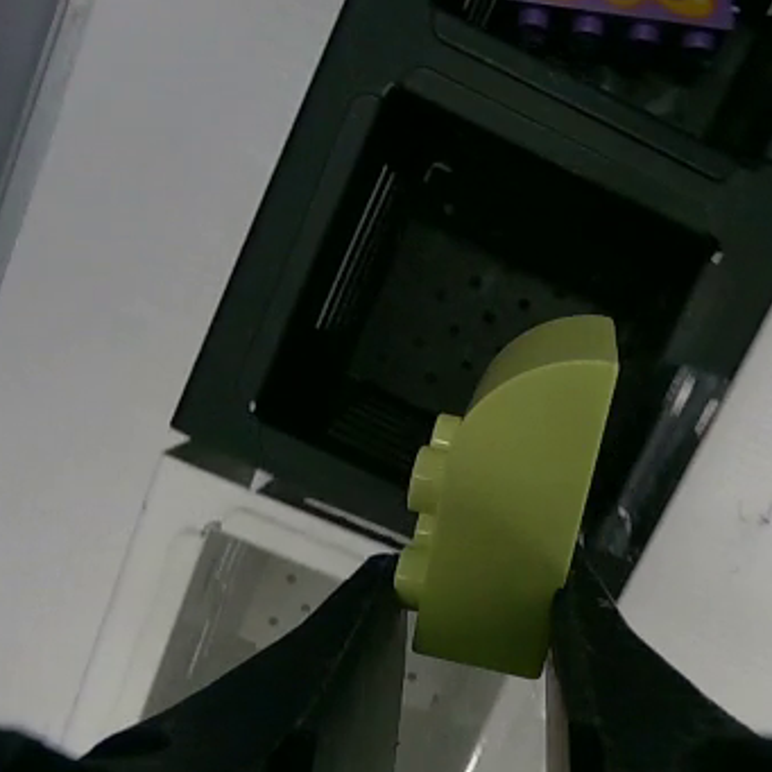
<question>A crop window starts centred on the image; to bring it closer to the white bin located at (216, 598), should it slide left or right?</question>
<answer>left</answer>
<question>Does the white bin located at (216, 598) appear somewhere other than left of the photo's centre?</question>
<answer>no</answer>
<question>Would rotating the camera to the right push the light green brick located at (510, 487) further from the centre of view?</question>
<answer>no</answer>
